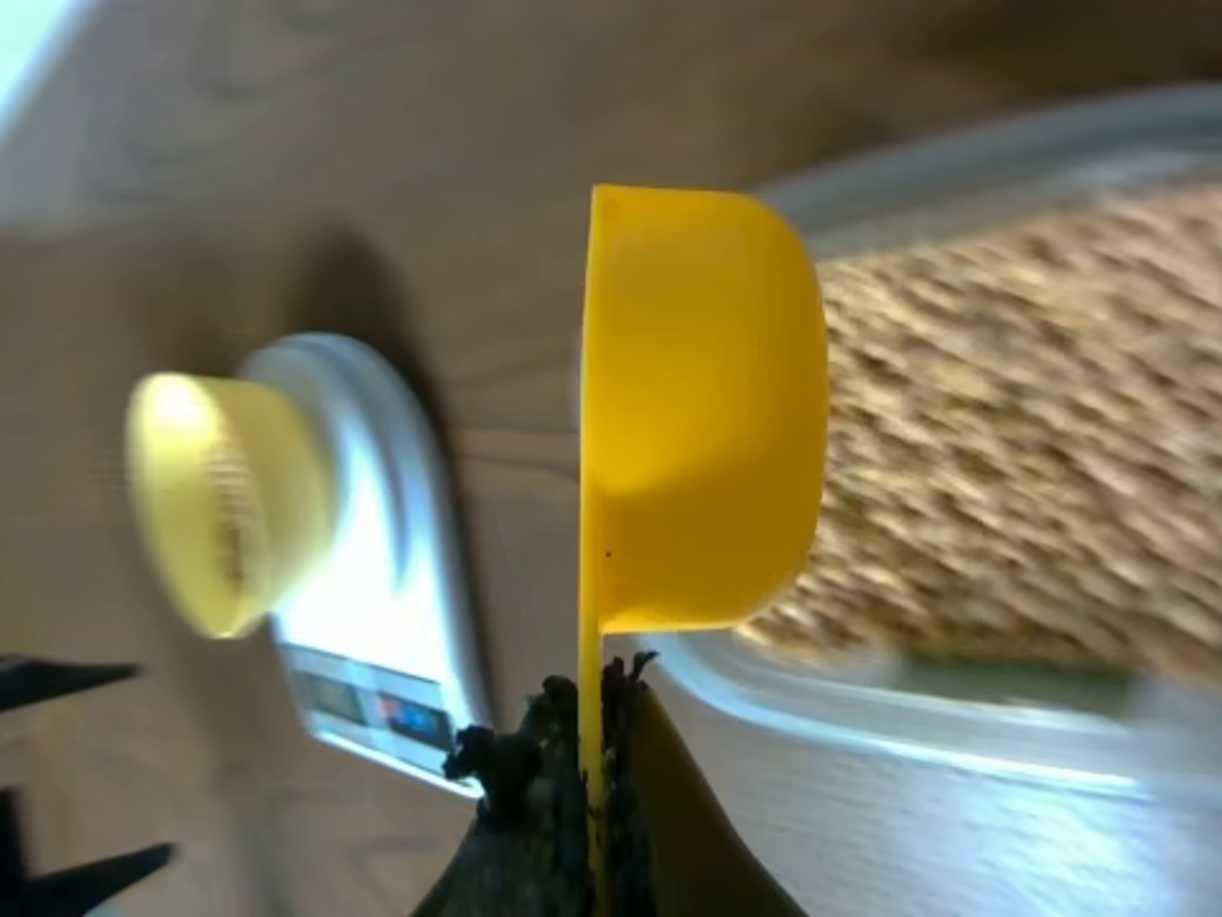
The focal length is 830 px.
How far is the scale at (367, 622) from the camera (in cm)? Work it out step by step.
True span: about 22.0 cm
Edge pixels: (324, 334), (397, 771)
Span in pixels = sqrt((397 - 324)^2 + (771 - 334)^2) = 443 px
Distance = focal length * true span / span in pixels = 830 * 22.0 / 443 = 41.2 cm
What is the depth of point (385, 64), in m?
0.35
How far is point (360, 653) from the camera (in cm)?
41.0
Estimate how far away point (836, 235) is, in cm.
17.1
